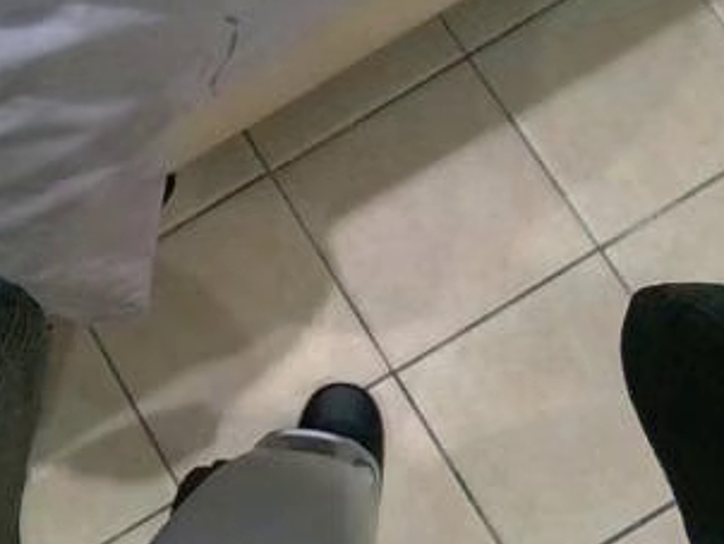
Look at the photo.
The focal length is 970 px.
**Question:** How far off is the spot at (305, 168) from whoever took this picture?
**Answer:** ~29.4 in

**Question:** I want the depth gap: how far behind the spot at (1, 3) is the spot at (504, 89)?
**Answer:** ~19.7 in

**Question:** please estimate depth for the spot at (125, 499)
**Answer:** ~28.6 in

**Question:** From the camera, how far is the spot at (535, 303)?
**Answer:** ~29.6 in

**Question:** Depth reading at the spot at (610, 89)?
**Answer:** ~30.0 in

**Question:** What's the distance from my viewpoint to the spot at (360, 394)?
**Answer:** ~28.3 in

